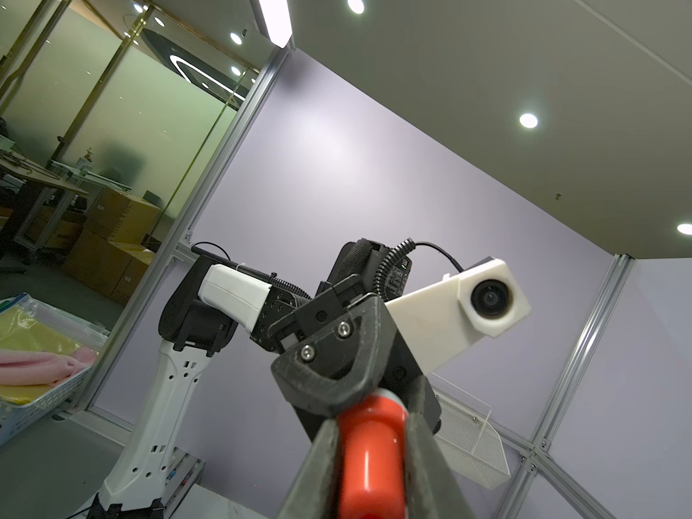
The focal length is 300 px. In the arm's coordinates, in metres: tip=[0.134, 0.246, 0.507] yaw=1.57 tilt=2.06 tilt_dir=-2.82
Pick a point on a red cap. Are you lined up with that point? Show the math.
Red cap: at (371, 509)
Where the gripper would land if lowered vertically: (373, 433)
Error right in the picture ≈ 0.004 m
Error up in the picture ≈ -0.023 m
Picture right, in the arm's axes = (cos(yaw), sin(yaw)) = (cos(1.57), sin(1.57)) = (0.001, 1.000)
Picture up, in the arm's axes = (-sin(yaw), cos(yaw)) = (-1.000, 0.001)
Move = error right × picture right + error up × picture up = 0.004 × (0.001, 1.000) + (-0.023) × (-1.000, 0.001) = (0.023, 0.004) m
New position = tip + move = (0.134, 0.246) + (0.023, 0.004) = (0.157, 0.250) m
Length of the move = √(0.023² + 0.004²) = 0.023 m
Lined up (within 0.02 m)? 0.023 ≥ 0.02, so no
